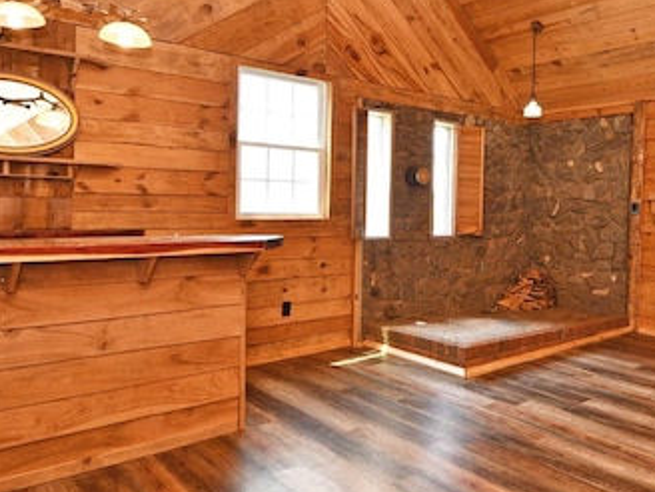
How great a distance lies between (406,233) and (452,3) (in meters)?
2.17

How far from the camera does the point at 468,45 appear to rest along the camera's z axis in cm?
549

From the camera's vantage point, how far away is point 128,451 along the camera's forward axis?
3.09 m

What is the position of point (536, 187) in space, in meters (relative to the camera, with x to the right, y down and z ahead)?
(2.32, -0.66, 6.21)

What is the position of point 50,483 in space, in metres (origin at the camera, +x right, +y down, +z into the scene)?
(-1.16, 1.02, 2.90)

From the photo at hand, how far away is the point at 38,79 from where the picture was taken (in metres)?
3.89

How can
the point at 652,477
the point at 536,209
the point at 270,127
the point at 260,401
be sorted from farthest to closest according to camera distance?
1. the point at 536,209
2. the point at 270,127
3. the point at 260,401
4. the point at 652,477

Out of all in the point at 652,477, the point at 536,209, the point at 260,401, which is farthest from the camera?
the point at 536,209

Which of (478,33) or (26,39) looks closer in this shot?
(26,39)

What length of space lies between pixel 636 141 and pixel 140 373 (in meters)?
4.62

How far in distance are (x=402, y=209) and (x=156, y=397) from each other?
2838mm

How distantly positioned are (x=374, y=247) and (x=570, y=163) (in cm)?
236

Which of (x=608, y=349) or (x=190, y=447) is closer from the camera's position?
(x=190, y=447)

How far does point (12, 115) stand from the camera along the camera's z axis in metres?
3.77

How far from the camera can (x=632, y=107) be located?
5.20 m

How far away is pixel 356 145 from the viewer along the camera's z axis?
4928 millimetres

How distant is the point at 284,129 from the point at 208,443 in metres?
2.49

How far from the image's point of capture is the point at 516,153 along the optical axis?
6.14 metres

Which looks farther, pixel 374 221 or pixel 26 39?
pixel 374 221

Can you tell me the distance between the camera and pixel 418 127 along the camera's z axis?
17.5 feet

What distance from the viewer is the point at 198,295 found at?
324 centimetres

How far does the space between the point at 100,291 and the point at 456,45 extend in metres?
3.92

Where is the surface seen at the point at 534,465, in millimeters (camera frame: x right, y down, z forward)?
(990, 1041, 2711)
